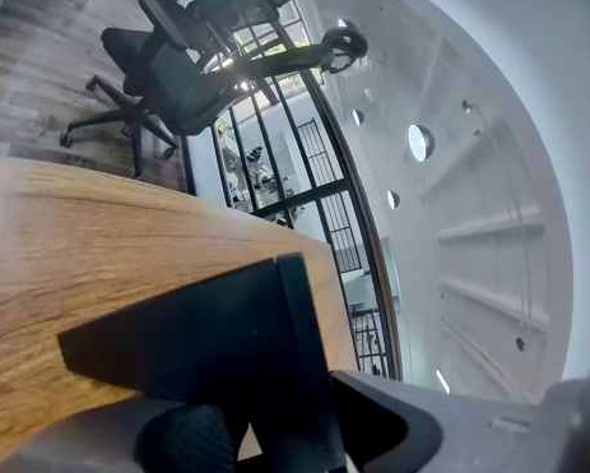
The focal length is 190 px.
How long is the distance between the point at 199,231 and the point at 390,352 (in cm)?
106.9

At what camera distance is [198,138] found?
136.4cm

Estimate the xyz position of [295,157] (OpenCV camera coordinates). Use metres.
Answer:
(0.017, -2.534, 6.120)

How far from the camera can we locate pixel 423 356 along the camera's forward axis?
16.003 feet

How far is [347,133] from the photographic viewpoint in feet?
19.23

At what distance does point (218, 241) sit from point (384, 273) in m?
0.90

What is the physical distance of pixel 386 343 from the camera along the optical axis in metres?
0.84

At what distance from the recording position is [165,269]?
110mm

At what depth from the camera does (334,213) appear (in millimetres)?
6223

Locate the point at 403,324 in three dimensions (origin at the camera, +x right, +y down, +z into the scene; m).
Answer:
(3.498, 2.660, 5.295)

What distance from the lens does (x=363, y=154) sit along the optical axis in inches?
226.25

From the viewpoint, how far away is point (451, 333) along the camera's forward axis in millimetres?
4260

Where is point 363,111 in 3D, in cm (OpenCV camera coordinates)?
(206.7, -381.0, 538.1)

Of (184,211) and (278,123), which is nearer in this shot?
(184,211)

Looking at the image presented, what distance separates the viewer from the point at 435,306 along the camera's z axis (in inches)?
199.68

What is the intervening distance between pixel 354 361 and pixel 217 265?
847mm

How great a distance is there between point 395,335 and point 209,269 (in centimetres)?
101.8

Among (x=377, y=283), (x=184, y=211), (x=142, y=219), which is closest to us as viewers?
(x=142, y=219)

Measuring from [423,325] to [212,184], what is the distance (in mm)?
6812

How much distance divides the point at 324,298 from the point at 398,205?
228.51 inches

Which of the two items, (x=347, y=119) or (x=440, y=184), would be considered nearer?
(x=440, y=184)

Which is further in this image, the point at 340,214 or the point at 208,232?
the point at 340,214

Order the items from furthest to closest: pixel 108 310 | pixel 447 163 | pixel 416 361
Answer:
pixel 416 361 → pixel 447 163 → pixel 108 310
